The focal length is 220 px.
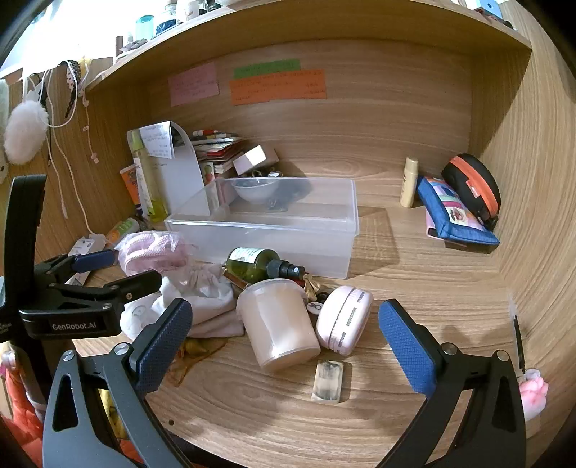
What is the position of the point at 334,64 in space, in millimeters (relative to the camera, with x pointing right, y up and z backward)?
(95, 337, -324)

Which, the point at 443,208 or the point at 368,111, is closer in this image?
the point at 443,208

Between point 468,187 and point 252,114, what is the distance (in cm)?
44.4

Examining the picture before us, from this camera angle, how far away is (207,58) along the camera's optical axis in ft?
1.15

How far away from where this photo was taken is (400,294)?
0.24m

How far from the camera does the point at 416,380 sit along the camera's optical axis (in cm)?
6.1

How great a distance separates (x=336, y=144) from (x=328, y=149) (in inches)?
0.83

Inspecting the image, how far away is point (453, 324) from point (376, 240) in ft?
0.59

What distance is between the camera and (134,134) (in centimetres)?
34.5

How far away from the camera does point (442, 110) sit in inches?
11.98

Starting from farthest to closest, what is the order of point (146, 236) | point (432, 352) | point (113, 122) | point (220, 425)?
1. point (113, 122)
2. point (146, 236)
3. point (220, 425)
4. point (432, 352)

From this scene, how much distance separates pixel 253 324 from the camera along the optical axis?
0.17m

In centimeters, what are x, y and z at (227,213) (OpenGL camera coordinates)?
(-11.5, 5.2, -43.5)

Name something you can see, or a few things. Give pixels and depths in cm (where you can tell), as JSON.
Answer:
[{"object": "orange-black case", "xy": [473, 191], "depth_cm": 24.6}, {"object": "dark green spray bottle", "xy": [262, 266], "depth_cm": 23.0}, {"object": "blue pouch", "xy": [455, 216], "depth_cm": 26.1}, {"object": "small tube", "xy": [409, 182], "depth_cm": 37.1}, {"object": "pink round case", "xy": [345, 320], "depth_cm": 16.0}, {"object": "small clear block", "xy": [327, 381]}]

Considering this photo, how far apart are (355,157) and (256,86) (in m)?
0.26

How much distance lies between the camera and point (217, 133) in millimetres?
442

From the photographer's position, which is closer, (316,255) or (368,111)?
(316,255)

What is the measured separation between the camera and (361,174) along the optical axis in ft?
1.46
